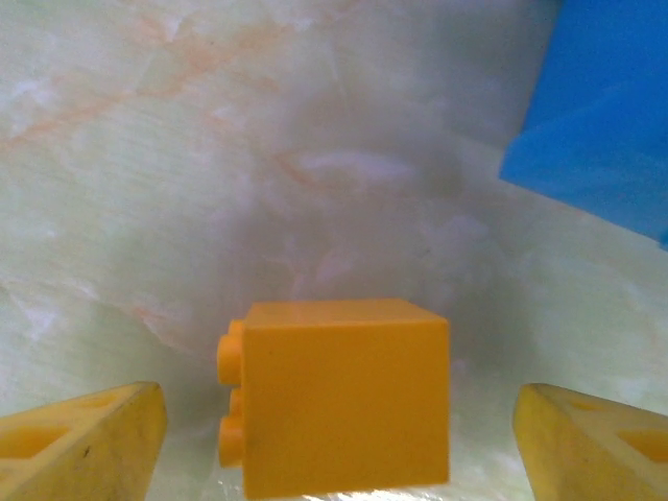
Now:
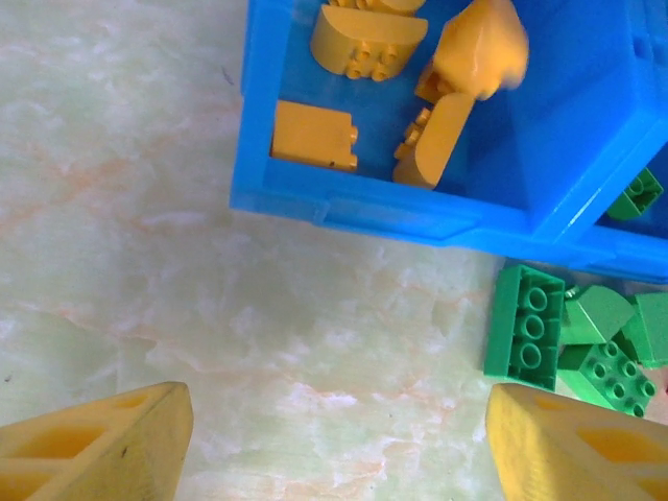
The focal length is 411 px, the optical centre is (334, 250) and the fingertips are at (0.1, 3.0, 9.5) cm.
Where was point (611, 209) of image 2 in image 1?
out of view
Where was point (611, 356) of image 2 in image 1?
out of view
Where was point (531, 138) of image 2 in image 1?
out of view
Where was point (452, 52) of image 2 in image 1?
out of view
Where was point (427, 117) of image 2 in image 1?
out of view
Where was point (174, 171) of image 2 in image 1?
[372, 66]
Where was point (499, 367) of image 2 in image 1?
out of view
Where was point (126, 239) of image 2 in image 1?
[264, 190]
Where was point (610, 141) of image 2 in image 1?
out of view
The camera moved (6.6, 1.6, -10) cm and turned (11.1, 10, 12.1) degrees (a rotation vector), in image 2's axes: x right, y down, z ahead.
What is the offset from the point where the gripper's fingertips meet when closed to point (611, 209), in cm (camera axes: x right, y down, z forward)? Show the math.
Match in image 1: out of view, so can't triangulate
Estimated depth ≈ 27.2 cm
Right of the camera ≈ 18.6 cm
Down from the camera ≈ -2.7 cm
From the fingertips = (right, down, depth) - fingertips = (18.6, -2.7, 27.2) - (0.1, 3.0, 9.5) = (18.5, -5.7, 17.7) cm
Is that point where the fingertips would close? no
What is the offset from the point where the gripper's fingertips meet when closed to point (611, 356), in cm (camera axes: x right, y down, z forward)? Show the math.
Match in image 1: out of view, so can't triangulate
Estimated depth ≈ 23.1 cm
Right of the camera ≈ 15.8 cm
Down from the camera ≈ 6.0 cm
From the fingertips = (right, down, depth) - fingertips = (15.8, 6.0, 23.1) - (0.1, 3.0, 9.5) = (15.7, 3.0, 13.6) cm
Is that point where the fingertips would close? no
